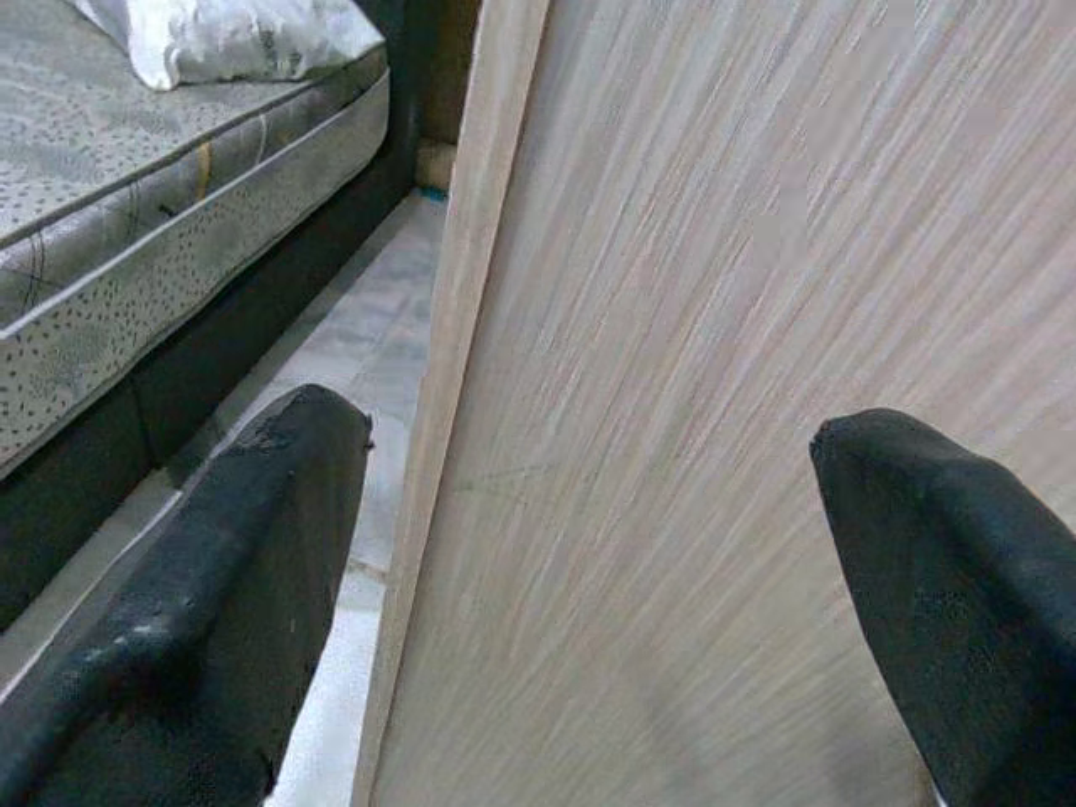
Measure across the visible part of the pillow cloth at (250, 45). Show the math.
Physical size ≈ 36.8 cm
Edges: (120, 45), (377, 45)
Size in pixels = 377 - 120 = 257 px
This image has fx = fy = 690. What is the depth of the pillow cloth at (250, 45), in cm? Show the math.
Distance = focal length × physical size / size in pixels = 690 × 36.8 / 257 = 98.8 cm
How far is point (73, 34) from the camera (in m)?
1.02
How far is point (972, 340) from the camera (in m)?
0.17
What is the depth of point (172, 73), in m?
0.95
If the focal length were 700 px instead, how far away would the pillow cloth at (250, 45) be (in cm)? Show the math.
Distance = focal length × physical size / size in pixels = 700 × 36.8 / 257 = 100.2 cm
